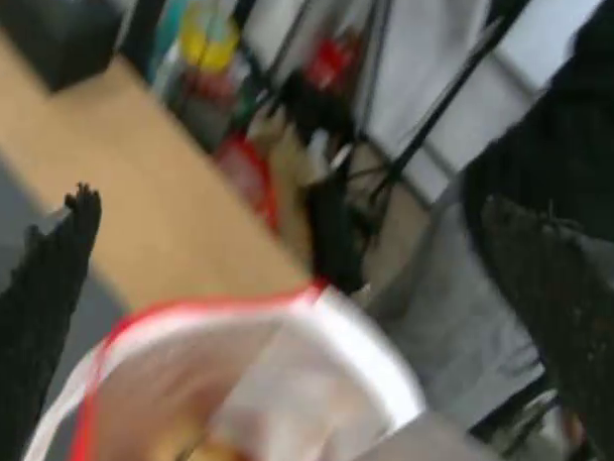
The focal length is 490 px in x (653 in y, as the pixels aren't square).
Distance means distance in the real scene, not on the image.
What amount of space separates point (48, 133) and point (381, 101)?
240.1cm

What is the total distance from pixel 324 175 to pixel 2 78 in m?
1.493

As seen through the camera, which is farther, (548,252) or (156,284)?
(156,284)

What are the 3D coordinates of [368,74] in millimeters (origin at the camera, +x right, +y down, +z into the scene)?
(310, -605, 2560)

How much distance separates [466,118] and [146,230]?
2320 millimetres

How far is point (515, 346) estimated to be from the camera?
781 mm

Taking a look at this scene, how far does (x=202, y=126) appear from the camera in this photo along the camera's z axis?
1019 millimetres

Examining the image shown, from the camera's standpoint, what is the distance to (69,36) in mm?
607

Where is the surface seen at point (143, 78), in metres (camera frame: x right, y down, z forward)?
(-0.316, -0.220, 0.914)

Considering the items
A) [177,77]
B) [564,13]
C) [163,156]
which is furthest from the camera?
[564,13]

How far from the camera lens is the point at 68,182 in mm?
605

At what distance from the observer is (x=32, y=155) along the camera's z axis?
1.936 ft

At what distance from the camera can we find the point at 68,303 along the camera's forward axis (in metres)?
0.104

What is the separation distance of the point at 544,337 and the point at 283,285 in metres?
0.654

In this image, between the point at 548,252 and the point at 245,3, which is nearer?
the point at 548,252

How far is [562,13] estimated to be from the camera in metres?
2.315

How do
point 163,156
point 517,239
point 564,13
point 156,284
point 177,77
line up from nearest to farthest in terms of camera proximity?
1. point 517,239
2. point 156,284
3. point 163,156
4. point 177,77
5. point 564,13

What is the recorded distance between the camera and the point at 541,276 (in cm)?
11.2

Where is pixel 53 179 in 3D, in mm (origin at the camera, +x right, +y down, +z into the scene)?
(-323, -49, 594)

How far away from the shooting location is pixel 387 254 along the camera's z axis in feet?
7.593

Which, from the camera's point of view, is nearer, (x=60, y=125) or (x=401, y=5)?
(x=60, y=125)

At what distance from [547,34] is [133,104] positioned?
2.200 meters

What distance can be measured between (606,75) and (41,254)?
0.759 meters
